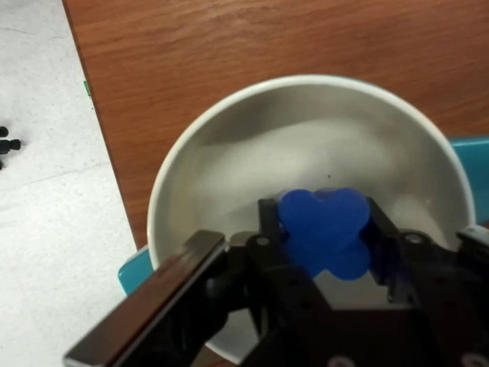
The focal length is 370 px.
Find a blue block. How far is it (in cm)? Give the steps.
Position in the image: (325, 229)
Edges: (323, 190), (324, 271)
Apparent size = sqrt((324 - 323)**2 + (271 - 190)**2) = 81 px
True size ~ 3.3 cm
Distance from the camera = focal length * true size / apparent size = 370 * 3.3 / 81 = 15.1 cm
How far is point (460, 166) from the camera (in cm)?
12.6
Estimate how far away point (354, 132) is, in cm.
16.8
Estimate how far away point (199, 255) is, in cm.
11.4
